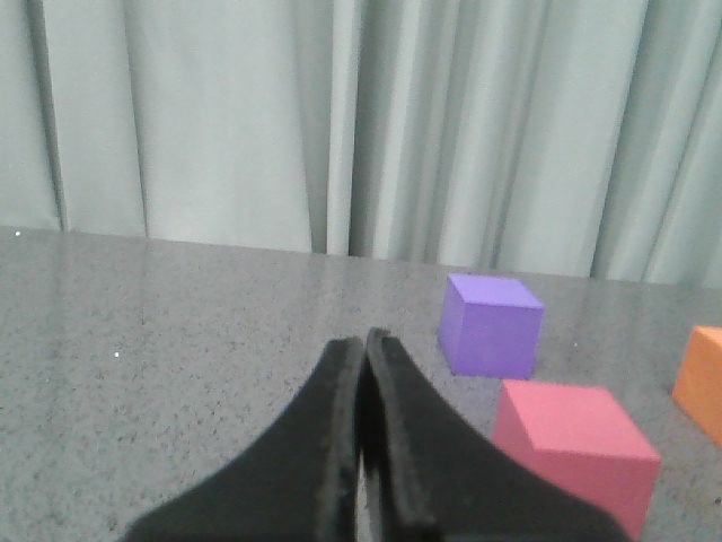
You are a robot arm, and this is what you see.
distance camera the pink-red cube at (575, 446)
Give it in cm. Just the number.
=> 25.5
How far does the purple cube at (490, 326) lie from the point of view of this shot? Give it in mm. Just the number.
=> 416
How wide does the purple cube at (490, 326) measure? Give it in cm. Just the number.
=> 8.3
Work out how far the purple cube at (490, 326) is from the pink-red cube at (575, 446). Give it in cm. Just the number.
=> 16.4
